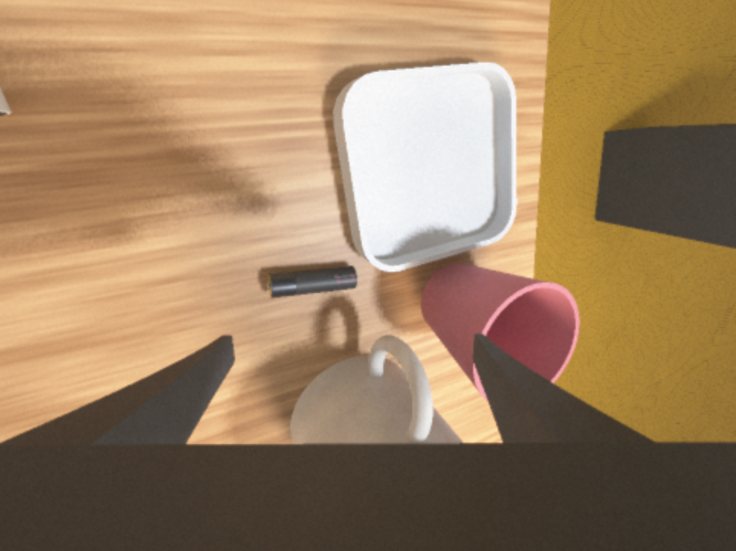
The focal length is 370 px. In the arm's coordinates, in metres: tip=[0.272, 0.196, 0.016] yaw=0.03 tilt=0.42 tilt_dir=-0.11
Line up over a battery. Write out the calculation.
Battery: pixel (312, 281)
Spot straight below the gripper: (291, 257)
Offset right in the image ~ 0.009 m
Offset up in the image ~ -0.012 m
Image right, in the arm's axes = (cos(yaw), sin(yaw)) = (cos(0.03), sin(0.03)) = (1.000, 0.030)
Image up, in the arm's axes = (-sin(yaw), cos(yaw)) = (-0.030, 1.000)
Move = offset right * image right + offset up * image up = 0.009 * (1.000, 0.030) + (-0.012) * (-0.030, 1.000) = (0.009, -0.012) m
Target = tip + move = (0.272, 0.196) + (0.009, -0.012) = (0.281, 0.184) m
Distance to move = sqrt(0.009**2 + (-0.012)**2) = 0.015 m
Lined up to begin with (within 0.02 m)? 0.015 < 0.02, so yes
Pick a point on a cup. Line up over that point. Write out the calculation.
Cup: pixel (516, 330)
Spot straight below the gripper: (291, 257)
Offset right in the image ~ 0.141 m
Offset up in the image ~ -0.061 m
Image right, in the arm's axes = (cos(yaw), sin(yaw)) = (cos(0.03), sin(0.03)) = (1.000, 0.030)
Image up, in the arm's axes = (-sin(yaw), cos(yaw)) = (-0.030, 1.000)
Move = offset right * image right + offset up * image up = 0.141 * (1.000, 0.030) + (-0.061) * (-0.030, 1.000) = (0.143, -0.057) m
Target = tip + move = (0.272, 0.196) + (0.143, -0.057) = (0.415, 0.139) m
Distance to move = sqrt(0.143**2 + (-0.057)**2) = 0.154 m
Lined up to begin with (within 0.02 m)? 0.154 >= 0.02, so no
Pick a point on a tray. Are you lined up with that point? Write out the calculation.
Tray: pixel (428, 161)
Spot straight below the gripper: (291, 257)
Offset right in the image ~ 0.090 m
Offset up in the image ~ 0.052 m
Image right, in the arm's axes = (cos(yaw), sin(yaw)) = (cos(0.03), sin(0.03)) = (1.000, 0.030)
Image up, in the arm's axes = (-sin(yaw), cos(yaw)) = (-0.030, 1.000)
Move = offset right * image right + offset up * image up = 0.090 * (1.000, 0.030) + 0.052 * (-0.030, 1.000) = (0.088, 0.055) m
Target = tip + move = (0.272, 0.196) + (0.088, 0.055) = (0.360, 0.251) m
Distance to move = sqrt(0.088**2 + 0.055**2) = 0.104 m
Lined up (within 0.02 m)? 0.104 >= 0.02, so no
